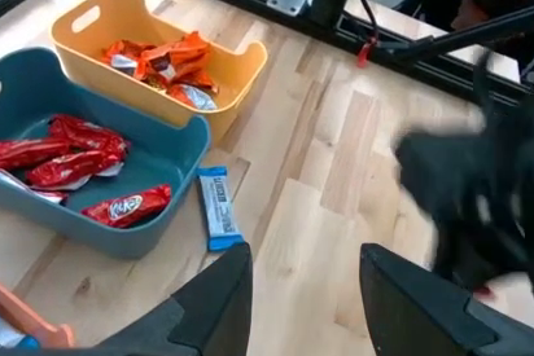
| claw alignment to the teal bin located at x=36, y=95 (metres) | 0.242 left and 0.001 up |
| the red candy located at x=4, y=153 left or right of hand | left |
| gripper advance to level with the teal bin located at x=36, y=95 (metres) | 0.323 |
| tool tip to the red candy located at x=4, y=153 along axis (metres) | 0.260 |
